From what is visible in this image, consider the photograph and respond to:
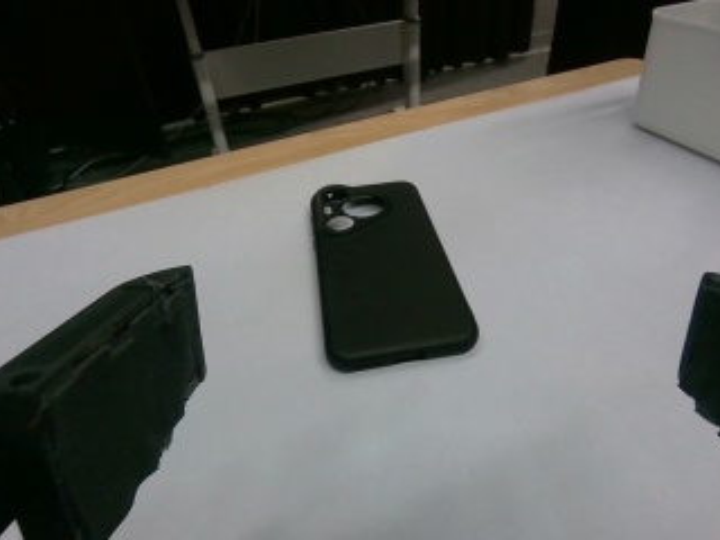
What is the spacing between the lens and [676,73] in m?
0.372

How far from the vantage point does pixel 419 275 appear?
27.6cm

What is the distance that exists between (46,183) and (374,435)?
6.051 ft

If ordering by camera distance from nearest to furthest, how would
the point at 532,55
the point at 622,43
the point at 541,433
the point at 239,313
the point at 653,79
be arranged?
the point at 541,433 < the point at 239,313 < the point at 653,79 < the point at 622,43 < the point at 532,55

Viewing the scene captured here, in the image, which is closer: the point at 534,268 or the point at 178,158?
the point at 534,268

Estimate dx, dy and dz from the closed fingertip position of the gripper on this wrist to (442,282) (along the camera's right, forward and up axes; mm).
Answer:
(28, 157, 1)

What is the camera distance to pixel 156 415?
78mm

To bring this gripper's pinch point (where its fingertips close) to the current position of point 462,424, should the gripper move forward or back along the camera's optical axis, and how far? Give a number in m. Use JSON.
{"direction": "forward", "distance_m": 0.099}

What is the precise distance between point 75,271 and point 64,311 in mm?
37

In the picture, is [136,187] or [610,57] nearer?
[136,187]

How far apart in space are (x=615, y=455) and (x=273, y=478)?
0.461 ft

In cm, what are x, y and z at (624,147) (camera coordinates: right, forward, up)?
(22.6, 40.0, 10.5)

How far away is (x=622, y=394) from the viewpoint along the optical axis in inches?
8.47

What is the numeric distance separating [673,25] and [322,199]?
304mm

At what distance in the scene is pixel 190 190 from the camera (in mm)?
427

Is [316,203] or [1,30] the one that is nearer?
[316,203]

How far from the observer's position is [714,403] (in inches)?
3.13

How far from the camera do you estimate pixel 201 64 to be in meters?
1.543

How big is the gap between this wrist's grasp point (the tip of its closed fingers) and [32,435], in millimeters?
79

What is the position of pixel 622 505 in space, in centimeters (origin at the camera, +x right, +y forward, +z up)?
(10.0, 17.8, -9.0)

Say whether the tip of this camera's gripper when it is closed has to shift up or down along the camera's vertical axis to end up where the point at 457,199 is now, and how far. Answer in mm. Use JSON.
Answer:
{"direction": "up", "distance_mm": 59}

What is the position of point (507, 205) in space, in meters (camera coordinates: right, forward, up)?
(0.105, 0.342, 0.046)

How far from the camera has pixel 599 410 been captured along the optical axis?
0.210 meters

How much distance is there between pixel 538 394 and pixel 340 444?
0.092 metres

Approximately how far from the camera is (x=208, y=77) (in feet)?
5.190

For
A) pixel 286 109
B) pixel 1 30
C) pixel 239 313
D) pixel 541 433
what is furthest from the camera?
pixel 286 109

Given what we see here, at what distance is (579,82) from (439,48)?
2015 millimetres
